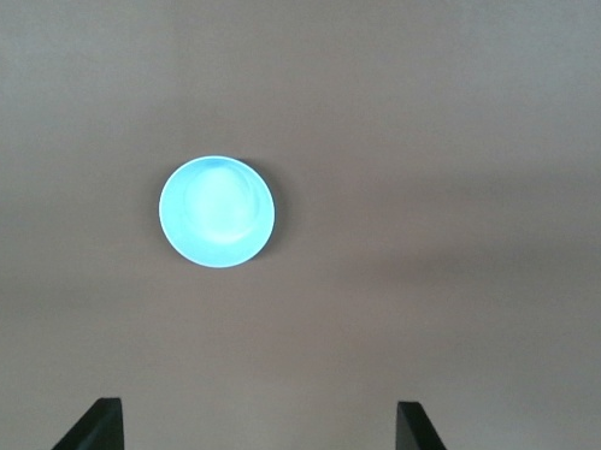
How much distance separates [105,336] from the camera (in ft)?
1.85

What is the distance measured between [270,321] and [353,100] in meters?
0.28

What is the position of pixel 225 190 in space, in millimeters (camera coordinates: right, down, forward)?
(-83, -38, 519)

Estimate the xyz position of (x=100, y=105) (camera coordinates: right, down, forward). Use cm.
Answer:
(-21.2, -12.7, 49.3)

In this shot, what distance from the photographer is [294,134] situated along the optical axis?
51.0 cm

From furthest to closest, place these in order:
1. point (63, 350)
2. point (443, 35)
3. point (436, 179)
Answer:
point (63, 350) → point (436, 179) → point (443, 35)

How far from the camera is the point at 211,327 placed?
568 mm

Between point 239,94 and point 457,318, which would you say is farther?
point 457,318

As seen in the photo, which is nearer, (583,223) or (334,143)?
(334,143)

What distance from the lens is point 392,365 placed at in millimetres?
592

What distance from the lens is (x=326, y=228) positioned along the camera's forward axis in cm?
54.0

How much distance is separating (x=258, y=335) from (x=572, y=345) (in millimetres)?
404

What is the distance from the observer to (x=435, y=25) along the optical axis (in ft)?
1.59

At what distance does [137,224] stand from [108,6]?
22.7 centimetres

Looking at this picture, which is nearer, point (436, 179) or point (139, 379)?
point (436, 179)

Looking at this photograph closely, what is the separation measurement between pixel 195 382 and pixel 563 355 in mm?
476

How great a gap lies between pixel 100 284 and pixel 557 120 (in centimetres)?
55.2

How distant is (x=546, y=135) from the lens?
1.707 ft

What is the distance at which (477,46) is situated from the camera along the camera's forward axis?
0.49 m

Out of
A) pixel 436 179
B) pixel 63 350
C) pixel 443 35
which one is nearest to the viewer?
pixel 443 35

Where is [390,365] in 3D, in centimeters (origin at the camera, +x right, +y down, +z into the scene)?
(11.6, 18.0, 59.2)

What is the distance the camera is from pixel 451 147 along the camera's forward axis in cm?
52.0

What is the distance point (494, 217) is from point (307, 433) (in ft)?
1.21
